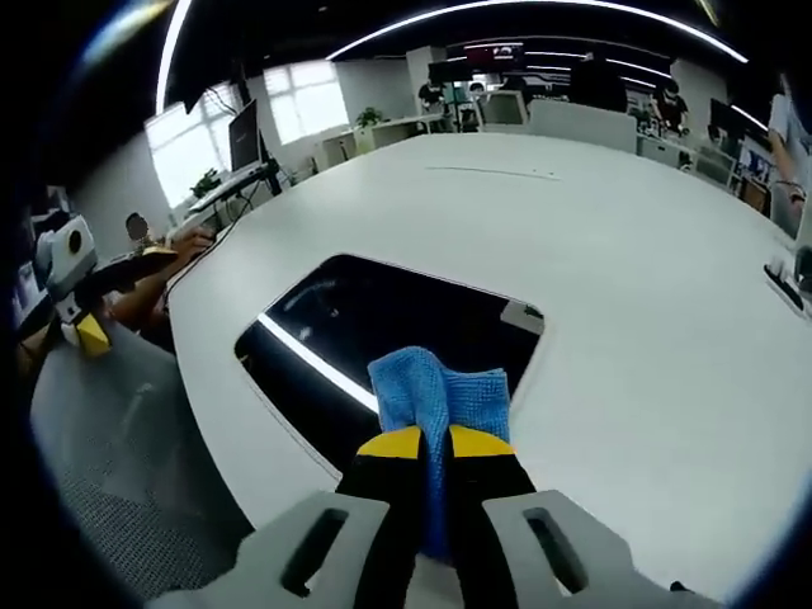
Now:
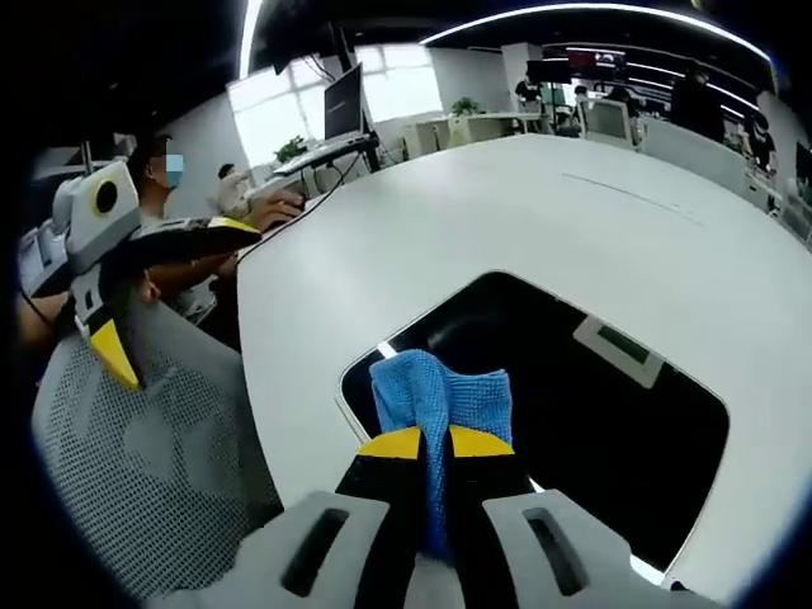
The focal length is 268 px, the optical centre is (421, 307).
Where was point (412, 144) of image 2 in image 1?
[321, 161]
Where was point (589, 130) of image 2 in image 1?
[486, 122]
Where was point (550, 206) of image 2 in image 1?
[404, 198]
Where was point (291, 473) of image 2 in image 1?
[210, 414]
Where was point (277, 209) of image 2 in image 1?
[194, 243]
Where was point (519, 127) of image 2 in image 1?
[423, 129]
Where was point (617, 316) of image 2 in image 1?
[430, 265]
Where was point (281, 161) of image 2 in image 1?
[197, 196]
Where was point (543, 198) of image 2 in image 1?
[401, 193]
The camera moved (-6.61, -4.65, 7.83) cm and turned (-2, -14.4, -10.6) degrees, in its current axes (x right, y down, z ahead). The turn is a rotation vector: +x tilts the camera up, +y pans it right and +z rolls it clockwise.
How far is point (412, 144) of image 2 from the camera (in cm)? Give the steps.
Same point in image 1: (321, 161)
Lens distortion: too large to triangulate
Estimated depth ≈ 418.4 cm
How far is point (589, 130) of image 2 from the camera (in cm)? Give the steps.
Same point in image 1: (486, 122)
Lens distortion: too large to triangulate
Estimated depth ≈ 145.1 cm
